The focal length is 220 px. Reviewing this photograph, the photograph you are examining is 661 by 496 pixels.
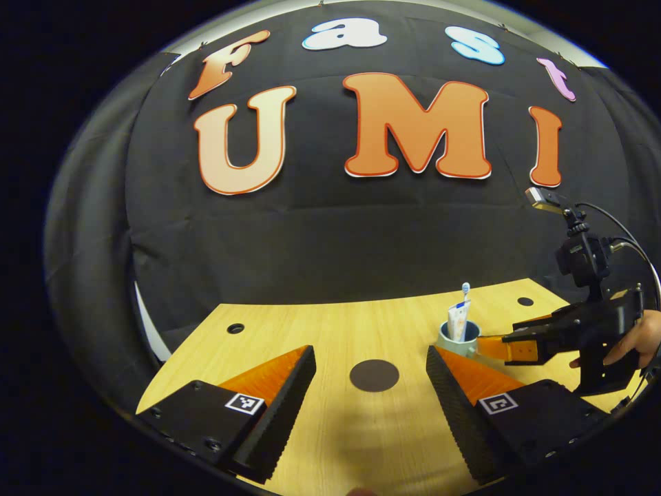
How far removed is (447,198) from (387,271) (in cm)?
29.5

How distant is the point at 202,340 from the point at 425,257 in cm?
71.8

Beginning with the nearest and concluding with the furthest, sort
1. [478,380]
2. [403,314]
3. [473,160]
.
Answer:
[478,380], [473,160], [403,314]

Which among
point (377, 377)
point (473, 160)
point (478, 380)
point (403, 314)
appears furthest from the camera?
point (403, 314)

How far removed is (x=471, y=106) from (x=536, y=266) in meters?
0.72

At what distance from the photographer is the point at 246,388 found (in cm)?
8.5

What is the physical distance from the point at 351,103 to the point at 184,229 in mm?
630

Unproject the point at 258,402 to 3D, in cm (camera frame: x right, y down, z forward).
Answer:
(-3.6, 7.5, 7.0)

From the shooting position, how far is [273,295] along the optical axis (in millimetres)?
660

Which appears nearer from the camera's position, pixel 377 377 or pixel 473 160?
pixel 377 377

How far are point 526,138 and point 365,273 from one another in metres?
0.72

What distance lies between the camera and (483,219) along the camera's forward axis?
1.746 ft

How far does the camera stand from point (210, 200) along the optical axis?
0.57 meters

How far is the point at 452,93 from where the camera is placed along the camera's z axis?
14.55 inches

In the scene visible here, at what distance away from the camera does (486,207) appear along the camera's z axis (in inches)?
20.27

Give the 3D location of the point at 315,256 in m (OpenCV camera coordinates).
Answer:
(-0.043, 0.027, 0.604)

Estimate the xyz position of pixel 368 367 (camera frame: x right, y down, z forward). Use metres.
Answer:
(0.068, 0.282, 0.391)

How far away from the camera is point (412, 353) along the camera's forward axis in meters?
0.41

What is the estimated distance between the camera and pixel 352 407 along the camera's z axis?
28.7 centimetres

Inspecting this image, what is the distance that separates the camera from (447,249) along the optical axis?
0.58 m

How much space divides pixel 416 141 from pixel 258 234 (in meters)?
0.49

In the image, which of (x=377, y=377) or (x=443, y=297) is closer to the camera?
(x=377, y=377)

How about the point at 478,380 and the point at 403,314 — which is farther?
the point at 403,314
